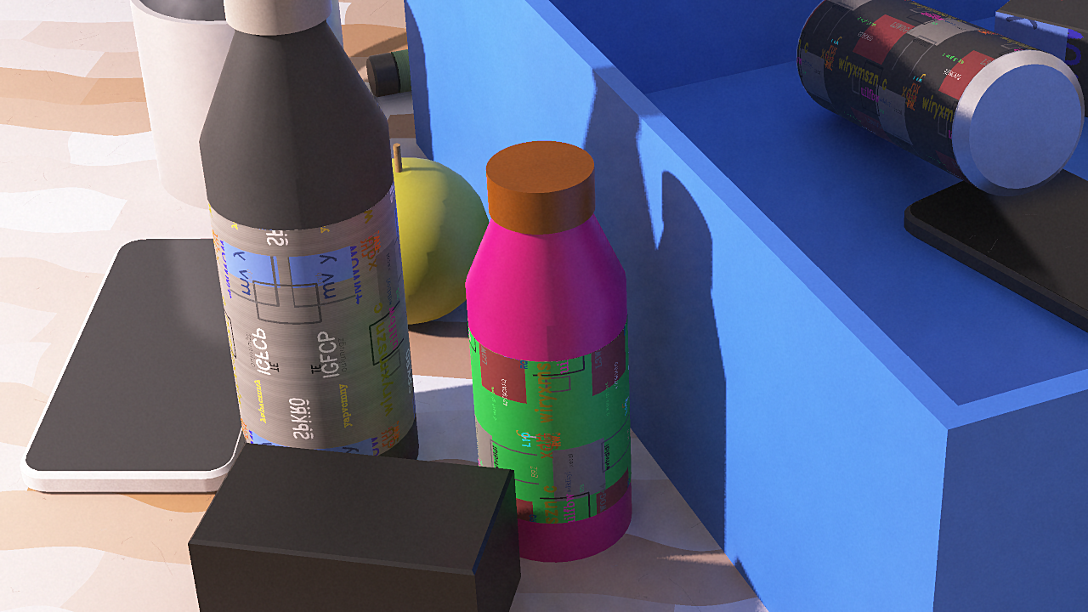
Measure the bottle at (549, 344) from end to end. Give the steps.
True size: about 12.8 cm
Edges: (536, 141), (564, 561)
Size in pixels = sqrt((564 - 536)^2 + (561 - 141)^2) = 421 px
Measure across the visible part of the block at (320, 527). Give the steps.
True size: about 9.0 cm
Edges: (196, 527), (517, 527)
Size in pixels = 517 - 196 = 321 px
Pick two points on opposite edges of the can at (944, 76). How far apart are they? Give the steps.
True size: about 5.2 cm
Edges: (907, 151), (971, 23)
Size in pixels = sqrt((971 - 907)^2 + (151 - 23)^2) = 143 px
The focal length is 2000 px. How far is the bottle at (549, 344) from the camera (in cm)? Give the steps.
Distance from the camera = focal length * true size / size in pixels = 2000 * 12.8 / 421 = 60.8 cm
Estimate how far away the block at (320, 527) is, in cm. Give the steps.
Distance from the camera = focal length * true size / size in pixels = 2000 * 9.0 / 321 = 56.1 cm
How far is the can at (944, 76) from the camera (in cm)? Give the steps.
Distance from the camera = focal length * true size / size in pixels = 2000 * 5.2 / 143 = 72.7 cm
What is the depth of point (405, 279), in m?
0.680
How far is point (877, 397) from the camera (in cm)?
47.7
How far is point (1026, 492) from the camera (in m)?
0.468
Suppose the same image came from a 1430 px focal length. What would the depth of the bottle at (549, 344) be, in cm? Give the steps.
Distance from the camera = focal length * true size / size in pixels = 1430 * 12.8 / 421 = 43.5 cm
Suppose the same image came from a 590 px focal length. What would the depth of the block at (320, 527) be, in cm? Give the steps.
Distance from the camera = focal length * true size / size in pixels = 590 * 9.0 / 321 = 16.5 cm
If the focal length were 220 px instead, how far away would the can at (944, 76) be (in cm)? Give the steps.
Distance from the camera = focal length * true size / size in pixels = 220 * 5.2 / 143 = 8.0 cm
